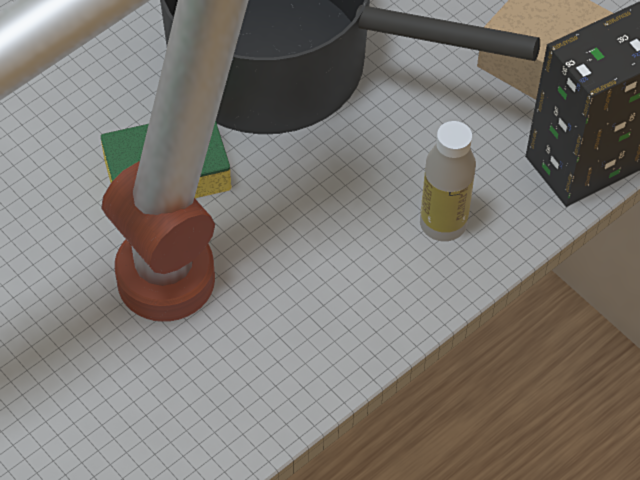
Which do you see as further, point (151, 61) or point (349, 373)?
point (151, 61)

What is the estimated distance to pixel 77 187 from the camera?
1.56 metres

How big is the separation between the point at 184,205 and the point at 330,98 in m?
0.26

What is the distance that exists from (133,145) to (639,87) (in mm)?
463

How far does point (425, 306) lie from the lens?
1491 mm

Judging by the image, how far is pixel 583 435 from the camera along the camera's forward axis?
7.612 feet

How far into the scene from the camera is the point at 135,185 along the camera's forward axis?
1382mm

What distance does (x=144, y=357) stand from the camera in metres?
1.46

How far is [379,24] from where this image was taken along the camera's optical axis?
60.08 inches

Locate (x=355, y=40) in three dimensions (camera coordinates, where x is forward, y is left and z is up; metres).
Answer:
(1.551, -0.033, 0.186)

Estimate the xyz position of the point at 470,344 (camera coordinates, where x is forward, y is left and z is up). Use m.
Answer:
(2.399, -0.217, -0.151)

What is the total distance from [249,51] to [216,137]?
0.14 meters

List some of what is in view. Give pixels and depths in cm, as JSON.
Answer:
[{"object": "bottle", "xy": [448, 183], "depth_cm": 145.3}]

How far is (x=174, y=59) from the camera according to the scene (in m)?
1.27

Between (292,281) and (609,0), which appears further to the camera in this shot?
(609,0)

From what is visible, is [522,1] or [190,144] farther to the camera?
[522,1]

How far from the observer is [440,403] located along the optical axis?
234.5cm

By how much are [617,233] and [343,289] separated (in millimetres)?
859
